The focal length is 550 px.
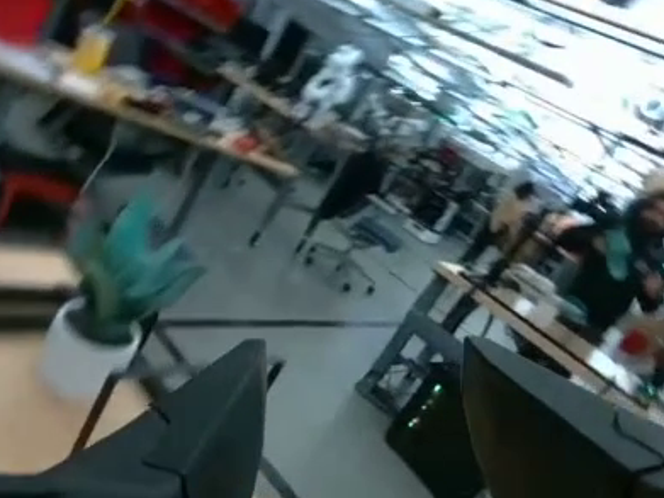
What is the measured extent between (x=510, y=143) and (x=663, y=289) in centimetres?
228.7

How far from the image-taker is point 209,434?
6.6 cm

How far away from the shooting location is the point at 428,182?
501.3 centimetres

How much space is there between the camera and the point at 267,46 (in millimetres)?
5054

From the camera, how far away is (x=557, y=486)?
72 millimetres

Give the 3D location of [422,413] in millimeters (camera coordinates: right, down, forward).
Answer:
(429, 791, 2618)

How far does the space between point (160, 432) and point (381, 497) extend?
2.411 metres

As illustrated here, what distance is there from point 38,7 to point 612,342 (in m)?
2.997

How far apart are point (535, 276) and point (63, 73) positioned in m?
2.355

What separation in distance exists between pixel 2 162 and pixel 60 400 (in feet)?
6.951

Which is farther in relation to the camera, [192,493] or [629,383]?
[629,383]

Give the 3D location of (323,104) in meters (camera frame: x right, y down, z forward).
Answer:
(-0.064, -0.993, 3.814)

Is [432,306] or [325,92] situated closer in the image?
[432,306]

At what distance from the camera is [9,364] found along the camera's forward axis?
1.926 ft

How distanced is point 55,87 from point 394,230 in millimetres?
3057

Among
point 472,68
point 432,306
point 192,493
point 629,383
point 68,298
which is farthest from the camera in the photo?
point 472,68

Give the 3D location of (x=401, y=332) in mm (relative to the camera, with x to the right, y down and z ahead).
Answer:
(368, 447, 2935)

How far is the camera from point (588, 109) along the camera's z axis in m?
4.370

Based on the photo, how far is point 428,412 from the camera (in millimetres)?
2597

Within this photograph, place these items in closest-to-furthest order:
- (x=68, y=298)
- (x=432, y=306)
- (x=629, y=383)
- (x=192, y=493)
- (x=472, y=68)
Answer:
(x=192, y=493) < (x=68, y=298) < (x=629, y=383) < (x=432, y=306) < (x=472, y=68)

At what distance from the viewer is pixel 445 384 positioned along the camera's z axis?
2588 millimetres

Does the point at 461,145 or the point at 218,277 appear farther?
the point at 461,145

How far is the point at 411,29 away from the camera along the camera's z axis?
16.548 ft
